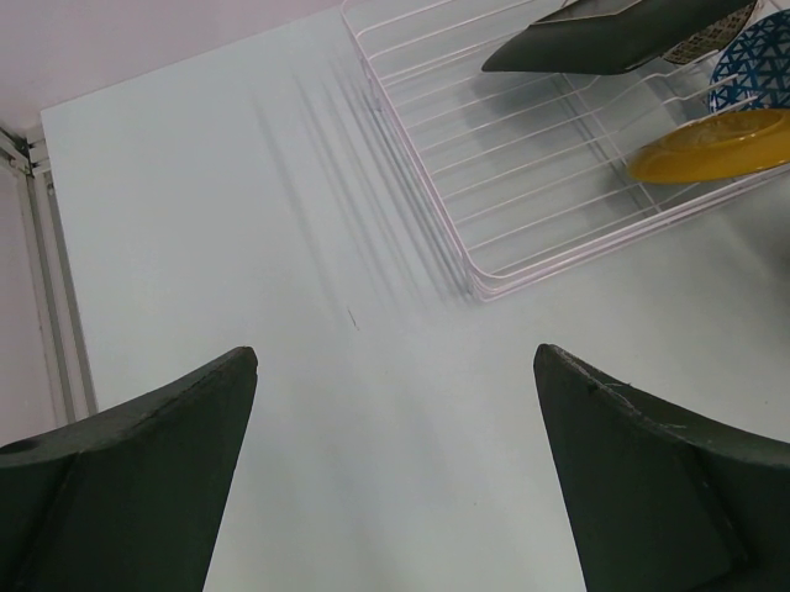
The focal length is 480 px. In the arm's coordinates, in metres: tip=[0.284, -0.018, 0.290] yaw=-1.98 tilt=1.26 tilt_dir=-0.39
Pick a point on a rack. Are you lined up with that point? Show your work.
Rack: pixel (516, 154)
Going straight down, the gripper lands at: (421, 440)
Offset right in the picture ≈ 0.106 m
Offset up in the picture ≈ 0.285 m
Picture right, in the arm's axes = (cos(yaw), sin(yaw)) = (cos(-1.98), sin(-1.98)) = (-0.398, -0.917)
Picture up, in the arm's axes = (-sin(yaw), cos(yaw)) = (0.917, -0.398)
Move = offset right · picture right + offset up · picture up = 0.106 · (-0.398, -0.917) + 0.285 · (0.917, -0.398) = (0.219, -0.211) m
Goal = tip + move = (0.284, -0.018) + (0.219, -0.211) = (0.503, -0.229) m
Length of the move = √(0.219² + (-0.211)²) = 0.304 m
Lined up (within 0.02 m)? 0.304 ≥ 0.02, so no
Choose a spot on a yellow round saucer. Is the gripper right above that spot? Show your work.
Yellow round saucer: pixel (742, 142)
Going straight down, the gripper lands at: (421, 440)
Offset right in the picture ≈ 0.265 m
Offset up in the picture ≈ 0.215 m
Picture right, in the arm's axes = (cos(yaw), sin(yaw)) = (cos(-1.98), sin(-1.98)) = (-0.398, -0.917)
Picture up, in the arm's axes = (-sin(yaw), cos(yaw)) = (0.917, -0.398)
Move = offset right · picture right + offset up · picture up = 0.265 · (-0.398, -0.917) + 0.215 · (0.917, -0.398) = (0.092, -0.329) m
Goal = tip + move = (0.284, -0.018) + (0.092, -0.329) = (0.376, -0.347) m
Length of the move = √(0.092² + (-0.329)²) = 0.342 m
Lined up (within 0.02 m)? 0.342 ≥ 0.02, so no
